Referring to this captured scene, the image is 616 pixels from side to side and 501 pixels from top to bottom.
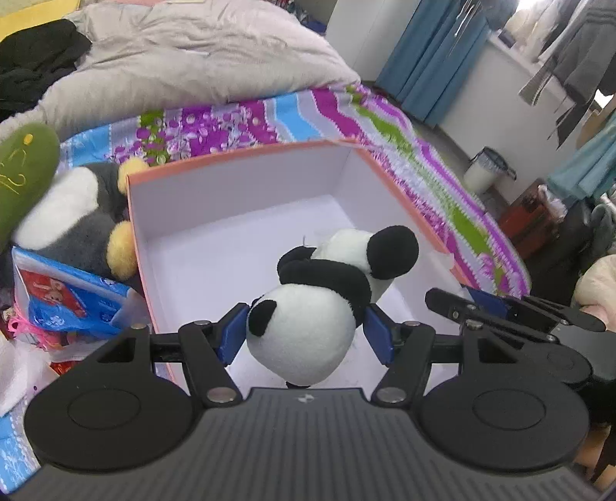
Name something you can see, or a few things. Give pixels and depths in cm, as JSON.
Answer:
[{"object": "panda", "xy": [308, 324], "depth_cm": 12.6}, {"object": "box", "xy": [239, 181], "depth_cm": 34.9}]

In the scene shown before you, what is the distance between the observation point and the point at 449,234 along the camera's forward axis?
0.497 meters

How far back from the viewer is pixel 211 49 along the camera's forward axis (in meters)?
0.567

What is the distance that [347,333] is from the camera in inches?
5.23

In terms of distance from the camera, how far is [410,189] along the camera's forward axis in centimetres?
54.7

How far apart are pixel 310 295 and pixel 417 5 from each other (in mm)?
2396

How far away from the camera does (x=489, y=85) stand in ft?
5.066

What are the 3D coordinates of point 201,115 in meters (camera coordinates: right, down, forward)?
(-0.201, -0.240, 0.483)

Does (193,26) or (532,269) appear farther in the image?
(532,269)

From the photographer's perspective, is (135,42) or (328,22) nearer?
(135,42)

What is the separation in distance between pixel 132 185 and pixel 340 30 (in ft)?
6.004

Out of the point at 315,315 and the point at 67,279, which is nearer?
the point at 315,315

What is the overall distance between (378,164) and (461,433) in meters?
0.359

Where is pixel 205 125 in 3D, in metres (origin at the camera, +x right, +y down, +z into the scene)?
(-0.185, -0.213, 0.469)

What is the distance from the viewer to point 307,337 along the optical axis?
0.408 feet

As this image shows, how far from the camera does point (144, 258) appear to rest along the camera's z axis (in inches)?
10.31

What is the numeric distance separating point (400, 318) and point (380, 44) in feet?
7.005

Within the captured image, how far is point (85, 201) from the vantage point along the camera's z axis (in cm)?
24.3
